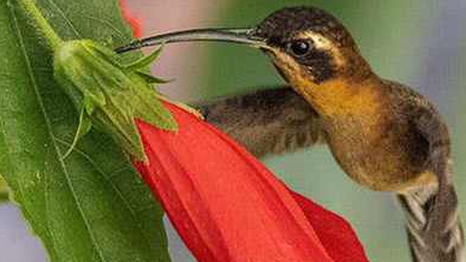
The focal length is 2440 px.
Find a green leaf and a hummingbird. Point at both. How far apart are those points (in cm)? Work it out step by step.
Green leaf: at (84, 180), depth ≈ 37.1 cm
Hummingbird: at (350, 131), depth ≈ 37.3 cm
Gap across the image ≈ 4.1 cm
Depth gap = 37.3 - 37.1 = 0.2 cm
Total distance = sqrt(gap across the image^2 + depth gap^2) = sqrt(4.1^2 + 0.2^2) = 4.1 cm
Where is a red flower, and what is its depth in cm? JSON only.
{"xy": [272, 249], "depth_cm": 36.6}
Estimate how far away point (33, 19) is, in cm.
37.0
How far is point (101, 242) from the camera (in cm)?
36.5
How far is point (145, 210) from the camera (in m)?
0.38
